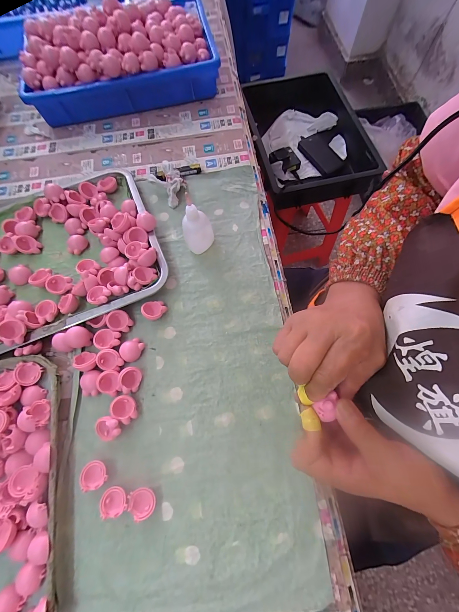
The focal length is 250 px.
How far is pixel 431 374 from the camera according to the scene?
206 mm

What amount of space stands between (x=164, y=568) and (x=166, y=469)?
0.305 ft

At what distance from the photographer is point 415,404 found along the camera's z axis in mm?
212

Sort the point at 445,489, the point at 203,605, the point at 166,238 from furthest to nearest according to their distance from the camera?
the point at 166,238 → the point at 203,605 → the point at 445,489

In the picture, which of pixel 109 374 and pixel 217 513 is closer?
pixel 217 513

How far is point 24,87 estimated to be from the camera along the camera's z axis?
46.4cm

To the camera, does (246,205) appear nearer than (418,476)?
No

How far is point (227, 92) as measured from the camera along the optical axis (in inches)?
20.77

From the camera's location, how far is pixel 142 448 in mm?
308

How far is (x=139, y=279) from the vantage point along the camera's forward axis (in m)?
0.362

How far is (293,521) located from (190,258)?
0.365 metres

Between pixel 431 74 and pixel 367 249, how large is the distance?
1.476m

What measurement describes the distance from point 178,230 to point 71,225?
0.169m

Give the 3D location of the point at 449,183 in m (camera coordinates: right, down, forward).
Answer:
(0.232, -0.128, 0.266)

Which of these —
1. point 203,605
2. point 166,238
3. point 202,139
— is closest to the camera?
point 203,605

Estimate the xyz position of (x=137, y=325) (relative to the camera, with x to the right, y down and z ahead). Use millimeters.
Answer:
(-131, 29, 366)

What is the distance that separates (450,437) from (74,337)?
16.18 inches

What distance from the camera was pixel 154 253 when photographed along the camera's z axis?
371mm

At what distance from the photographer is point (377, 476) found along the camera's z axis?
0.206m

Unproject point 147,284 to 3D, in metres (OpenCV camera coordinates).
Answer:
(-0.117, -0.030, 0.365)

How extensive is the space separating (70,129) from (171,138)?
0.204m

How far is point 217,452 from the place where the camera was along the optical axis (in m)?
0.301

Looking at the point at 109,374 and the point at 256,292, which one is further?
the point at 256,292
